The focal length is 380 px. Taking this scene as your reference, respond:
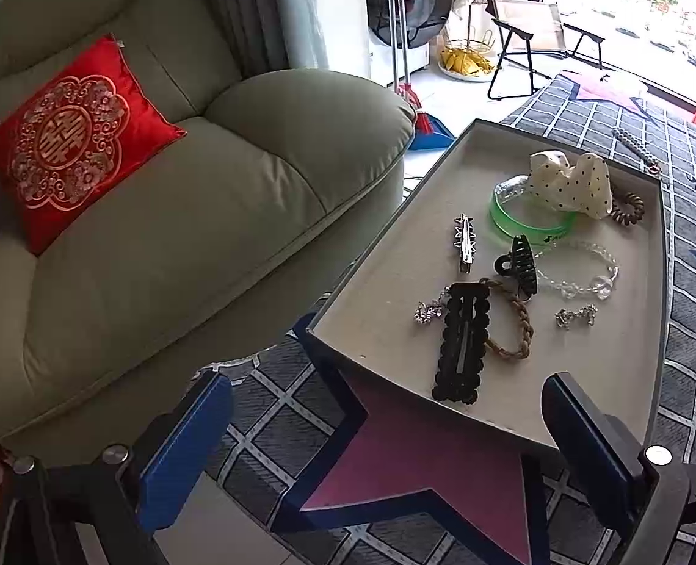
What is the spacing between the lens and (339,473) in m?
0.196

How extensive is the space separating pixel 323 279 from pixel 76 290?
41.1 cm

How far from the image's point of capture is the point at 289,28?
2.462 feet

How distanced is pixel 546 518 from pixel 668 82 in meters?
2.367

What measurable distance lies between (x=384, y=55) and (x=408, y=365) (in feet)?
5.429

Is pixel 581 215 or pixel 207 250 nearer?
pixel 581 215

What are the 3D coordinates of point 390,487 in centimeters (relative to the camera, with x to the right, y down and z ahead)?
(2.1, 11.5, 18.7)

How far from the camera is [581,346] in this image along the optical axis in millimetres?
217

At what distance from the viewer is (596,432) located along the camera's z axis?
0.072m

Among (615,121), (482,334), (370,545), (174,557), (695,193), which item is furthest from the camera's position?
(174,557)

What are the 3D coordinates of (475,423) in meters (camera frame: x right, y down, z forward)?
(0.064, 0.073, 0.177)

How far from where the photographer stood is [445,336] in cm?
23.6

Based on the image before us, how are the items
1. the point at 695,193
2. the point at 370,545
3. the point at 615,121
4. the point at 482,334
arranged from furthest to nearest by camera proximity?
1. the point at 615,121
2. the point at 695,193
3. the point at 482,334
4. the point at 370,545

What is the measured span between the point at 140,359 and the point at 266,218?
11.11 inches

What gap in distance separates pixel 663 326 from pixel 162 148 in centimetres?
81.3

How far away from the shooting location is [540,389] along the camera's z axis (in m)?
0.207

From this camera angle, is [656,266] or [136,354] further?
[136,354]

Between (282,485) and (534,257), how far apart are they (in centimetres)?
24.0

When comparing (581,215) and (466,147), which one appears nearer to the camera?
(581,215)

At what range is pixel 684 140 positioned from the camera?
0.375 m

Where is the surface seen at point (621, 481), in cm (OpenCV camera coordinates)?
(5.7, 4.4, 5.7)

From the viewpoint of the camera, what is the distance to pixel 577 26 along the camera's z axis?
121.8cm

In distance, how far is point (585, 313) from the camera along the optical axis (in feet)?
0.752
